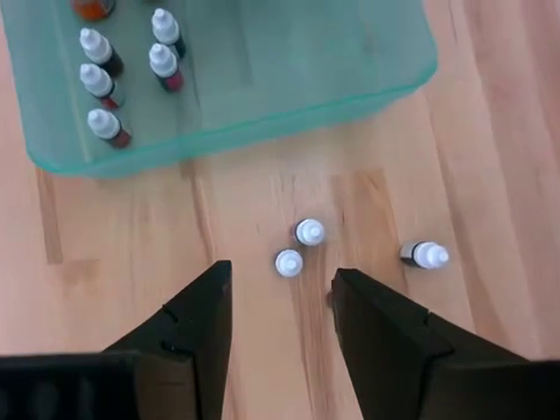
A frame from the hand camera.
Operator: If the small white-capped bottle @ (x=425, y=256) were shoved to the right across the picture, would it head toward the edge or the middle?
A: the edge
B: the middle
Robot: A
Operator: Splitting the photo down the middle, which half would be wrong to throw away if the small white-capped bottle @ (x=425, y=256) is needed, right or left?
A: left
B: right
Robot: B
